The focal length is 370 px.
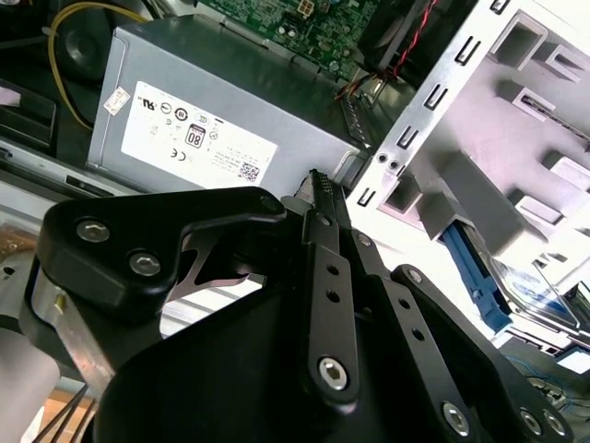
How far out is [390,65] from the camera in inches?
6.94

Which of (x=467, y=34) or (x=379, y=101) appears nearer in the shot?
(x=467, y=34)

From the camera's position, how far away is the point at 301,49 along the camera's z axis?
0.977 feet

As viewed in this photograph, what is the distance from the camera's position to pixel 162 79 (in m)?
0.180

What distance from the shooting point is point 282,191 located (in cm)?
21.1

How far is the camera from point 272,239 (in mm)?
114

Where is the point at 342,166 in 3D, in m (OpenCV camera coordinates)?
(0.027, -0.029, 0.200)

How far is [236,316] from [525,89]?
0.321 meters

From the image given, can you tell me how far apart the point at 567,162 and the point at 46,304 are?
0.410 m

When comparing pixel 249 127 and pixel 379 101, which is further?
pixel 379 101

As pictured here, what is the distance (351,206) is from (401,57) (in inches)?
3.03

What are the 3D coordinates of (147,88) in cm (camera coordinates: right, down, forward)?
(-7.4, -6.6, 18.3)

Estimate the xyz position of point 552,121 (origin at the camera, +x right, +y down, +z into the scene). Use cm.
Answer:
(23.7, -9.0, 33.0)

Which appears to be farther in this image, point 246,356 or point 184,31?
point 184,31

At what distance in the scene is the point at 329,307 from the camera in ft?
0.260

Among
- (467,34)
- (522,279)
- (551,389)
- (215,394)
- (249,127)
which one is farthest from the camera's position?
(551,389)

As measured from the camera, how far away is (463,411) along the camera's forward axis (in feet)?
0.218

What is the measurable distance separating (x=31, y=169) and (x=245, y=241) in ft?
0.530

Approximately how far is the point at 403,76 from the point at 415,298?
11.9 cm

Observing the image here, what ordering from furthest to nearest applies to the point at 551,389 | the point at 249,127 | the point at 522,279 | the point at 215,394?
the point at 551,389 > the point at 522,279 > the point at 249,127 > the point at 215,394

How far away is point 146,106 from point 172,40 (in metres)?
0.040

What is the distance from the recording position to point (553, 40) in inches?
11.72

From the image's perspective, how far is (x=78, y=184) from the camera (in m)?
0.203
